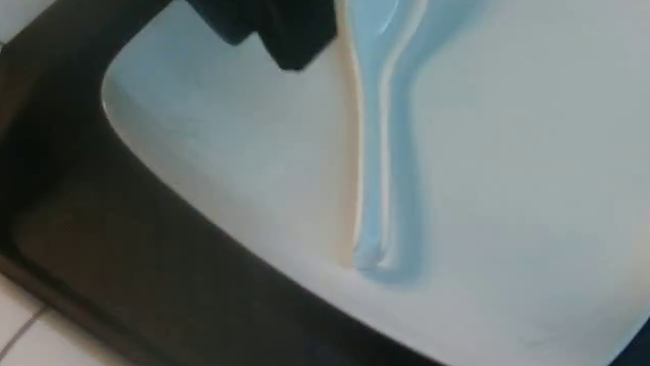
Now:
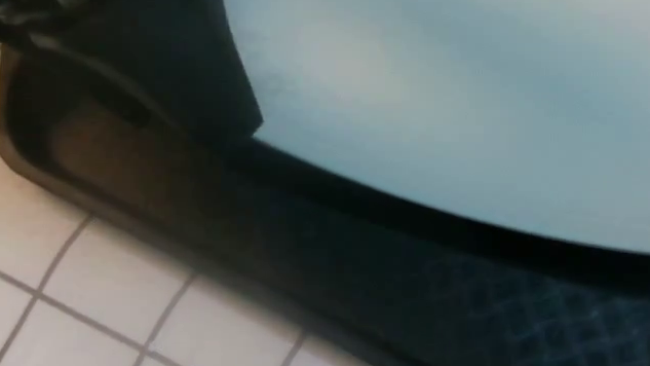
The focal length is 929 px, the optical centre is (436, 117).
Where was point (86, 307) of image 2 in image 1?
out of view
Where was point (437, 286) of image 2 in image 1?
out of view
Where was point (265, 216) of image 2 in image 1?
[222, 323]
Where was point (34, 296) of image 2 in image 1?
out of view
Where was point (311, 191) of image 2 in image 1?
[271, 302]
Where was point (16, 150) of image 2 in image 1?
out of view
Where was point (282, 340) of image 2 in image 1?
out of view
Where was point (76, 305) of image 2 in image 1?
out of view
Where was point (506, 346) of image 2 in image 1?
out of view
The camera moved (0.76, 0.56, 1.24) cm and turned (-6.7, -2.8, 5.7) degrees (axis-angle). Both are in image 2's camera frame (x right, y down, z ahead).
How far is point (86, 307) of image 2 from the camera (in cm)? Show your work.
Match in image 1: out of view, so can't triangulate
Depth by eye ≈ 34.4 cm
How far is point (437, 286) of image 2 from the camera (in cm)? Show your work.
Match in image 1: out of view, so can't triangulate
Depth by eye ≈ 33.7 cm
